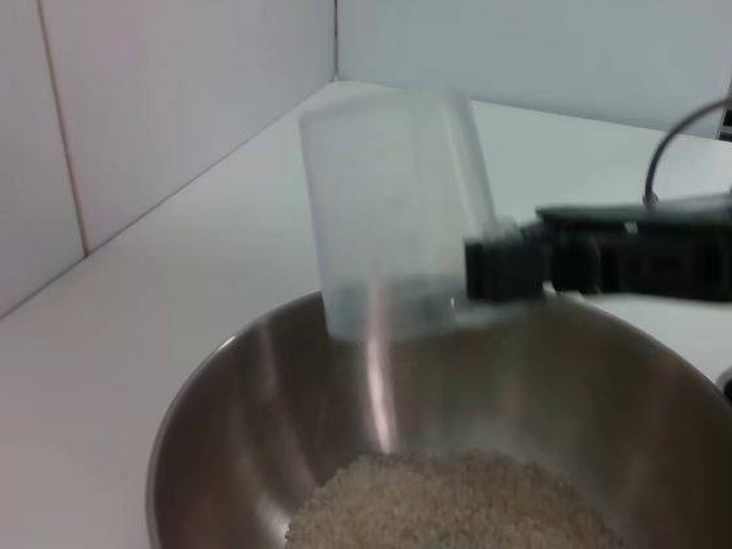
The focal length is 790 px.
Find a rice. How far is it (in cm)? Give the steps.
Pixel: (451, 502)
Endpoints: (309, 501), (581, 501)
Size in the image = 581 - 309 = 272 px
Physical size ≈ 12.4 cm
Depth = focal length · physical size / size in the image = 790 · 12.4 / 272 = 36.0 cm
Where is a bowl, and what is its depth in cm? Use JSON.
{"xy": [224, 407], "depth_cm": 32.2}
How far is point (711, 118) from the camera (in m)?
0.752
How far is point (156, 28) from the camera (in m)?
0.554
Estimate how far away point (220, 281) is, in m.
0.522
